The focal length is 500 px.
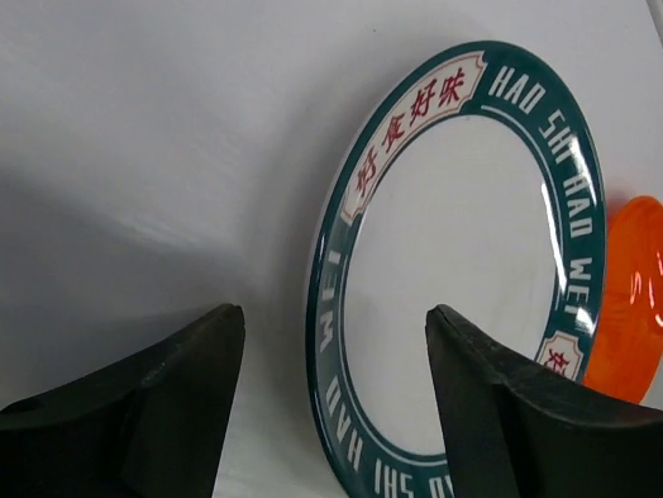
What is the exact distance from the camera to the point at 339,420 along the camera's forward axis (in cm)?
16.0

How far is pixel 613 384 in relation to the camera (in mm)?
326

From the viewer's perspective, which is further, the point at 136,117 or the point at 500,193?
the point at 500,193

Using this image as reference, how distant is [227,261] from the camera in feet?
0.477

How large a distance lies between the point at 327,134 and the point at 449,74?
5.0 centimetres

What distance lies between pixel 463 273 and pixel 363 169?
3.18 inches

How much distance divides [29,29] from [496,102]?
0.536ft

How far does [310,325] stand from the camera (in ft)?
0.467

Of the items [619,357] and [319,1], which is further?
[619,357]

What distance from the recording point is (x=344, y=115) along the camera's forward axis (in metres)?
0.168

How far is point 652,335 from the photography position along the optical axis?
13.88 inches

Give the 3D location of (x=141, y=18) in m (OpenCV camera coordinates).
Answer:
(-0.047, -0.057, 0.125)

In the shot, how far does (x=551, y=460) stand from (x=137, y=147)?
11.4 cm

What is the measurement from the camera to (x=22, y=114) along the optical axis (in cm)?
11.2

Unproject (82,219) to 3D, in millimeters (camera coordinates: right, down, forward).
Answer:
(-60, -7, 121)

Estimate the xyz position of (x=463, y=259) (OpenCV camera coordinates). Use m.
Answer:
(0.057, 0.004, 0.210)

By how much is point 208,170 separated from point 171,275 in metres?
0.031

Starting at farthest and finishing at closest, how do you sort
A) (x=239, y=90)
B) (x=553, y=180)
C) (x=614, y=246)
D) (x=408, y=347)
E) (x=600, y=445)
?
(x=614, y=246) > (x=553, y=180) > (x=408, y=347) > (x=239, y=90) > (x=600, y=445)

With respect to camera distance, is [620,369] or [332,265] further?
[620,369]

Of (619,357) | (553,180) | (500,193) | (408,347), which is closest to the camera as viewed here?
(408,347)

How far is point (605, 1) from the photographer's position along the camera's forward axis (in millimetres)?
280

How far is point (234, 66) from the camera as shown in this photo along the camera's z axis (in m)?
0.142

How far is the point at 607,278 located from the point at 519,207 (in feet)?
0.406
